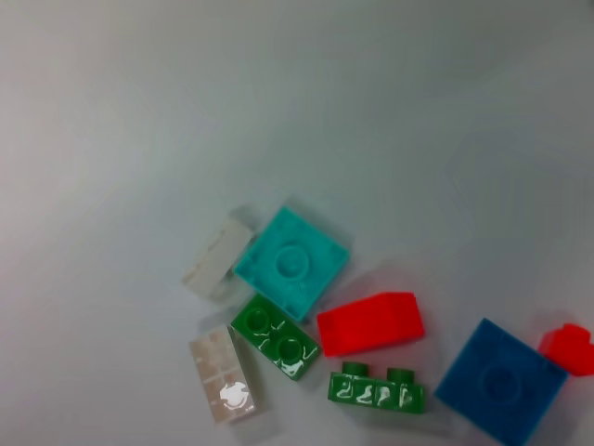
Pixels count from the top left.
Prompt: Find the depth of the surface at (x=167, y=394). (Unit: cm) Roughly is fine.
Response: Looks like 21 cm.

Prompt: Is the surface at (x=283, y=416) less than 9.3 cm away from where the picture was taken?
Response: No.

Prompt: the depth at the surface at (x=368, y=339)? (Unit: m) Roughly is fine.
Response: About 0.19 m from the camera.

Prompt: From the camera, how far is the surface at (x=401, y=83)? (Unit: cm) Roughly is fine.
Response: Depth: 23 cm.

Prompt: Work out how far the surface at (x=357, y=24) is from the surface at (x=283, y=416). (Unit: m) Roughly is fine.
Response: Approximately 0.16 m.

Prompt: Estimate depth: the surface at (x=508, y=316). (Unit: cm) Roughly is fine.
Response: Looks like 20 cm.

